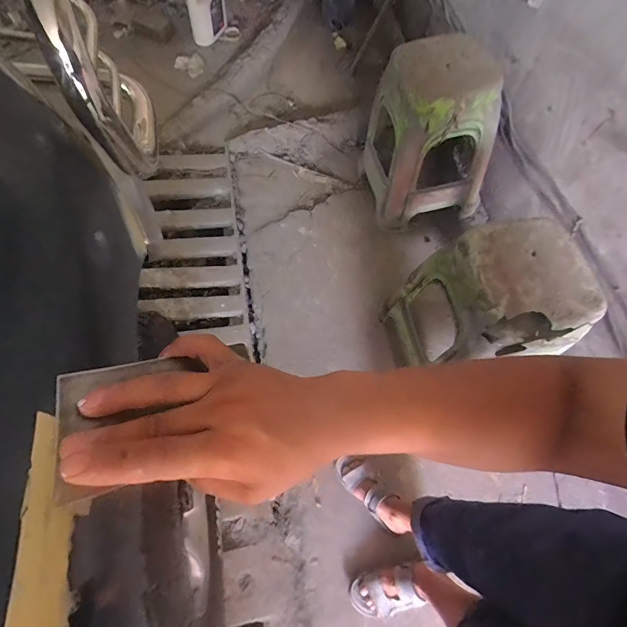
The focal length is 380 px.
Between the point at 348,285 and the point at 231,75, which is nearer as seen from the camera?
the point at 348,285

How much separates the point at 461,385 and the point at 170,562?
42.9 centimetres

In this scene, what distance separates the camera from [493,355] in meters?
0.845

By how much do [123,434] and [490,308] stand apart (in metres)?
0.762

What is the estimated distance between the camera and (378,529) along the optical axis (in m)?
1.061

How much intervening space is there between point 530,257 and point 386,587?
0.857 m

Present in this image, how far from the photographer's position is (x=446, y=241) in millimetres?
1501

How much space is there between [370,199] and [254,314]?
62.7cm

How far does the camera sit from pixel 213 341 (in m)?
0.265

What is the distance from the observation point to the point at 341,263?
4.531ft

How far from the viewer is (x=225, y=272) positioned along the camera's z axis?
1357 mm

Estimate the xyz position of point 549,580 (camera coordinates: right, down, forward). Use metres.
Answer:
(0.287, 0.326, 0.469)

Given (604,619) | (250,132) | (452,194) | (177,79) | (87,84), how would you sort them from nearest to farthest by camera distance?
(87,84), (604,619), (452,194), (250,132), (177,79)

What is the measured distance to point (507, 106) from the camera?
46.72 inches

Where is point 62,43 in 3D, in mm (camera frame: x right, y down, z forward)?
(-215, -231, 327)

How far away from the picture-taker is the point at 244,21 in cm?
206.5

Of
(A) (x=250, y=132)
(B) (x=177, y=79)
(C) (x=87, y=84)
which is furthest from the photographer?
(B) (x=177, y=79)

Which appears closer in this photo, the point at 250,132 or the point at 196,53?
the point at 250,132

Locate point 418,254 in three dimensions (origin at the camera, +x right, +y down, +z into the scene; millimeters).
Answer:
(397, -222, 1443)

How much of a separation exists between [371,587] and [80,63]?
3.779 ft

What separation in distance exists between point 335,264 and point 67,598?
4.075ft

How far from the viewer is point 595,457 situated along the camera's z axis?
0.270 metres

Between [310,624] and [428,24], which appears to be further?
[428,24]
